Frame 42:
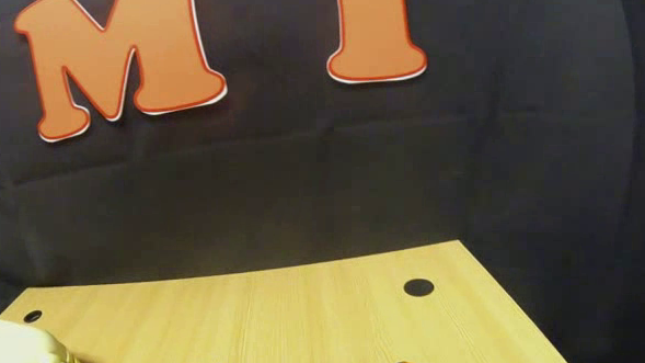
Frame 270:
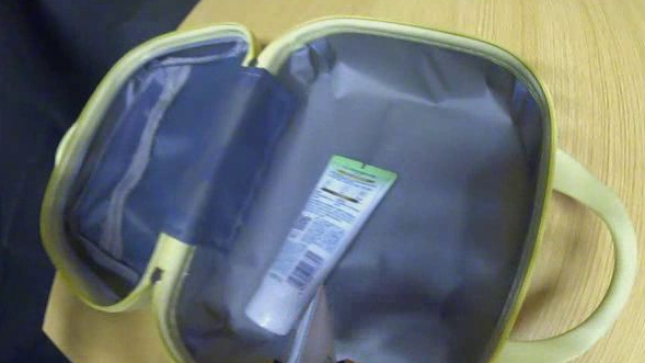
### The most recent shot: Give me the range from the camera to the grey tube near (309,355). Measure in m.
0.114 m.

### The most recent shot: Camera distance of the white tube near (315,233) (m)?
0.263 m.

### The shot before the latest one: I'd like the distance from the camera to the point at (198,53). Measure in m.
0.475 m.

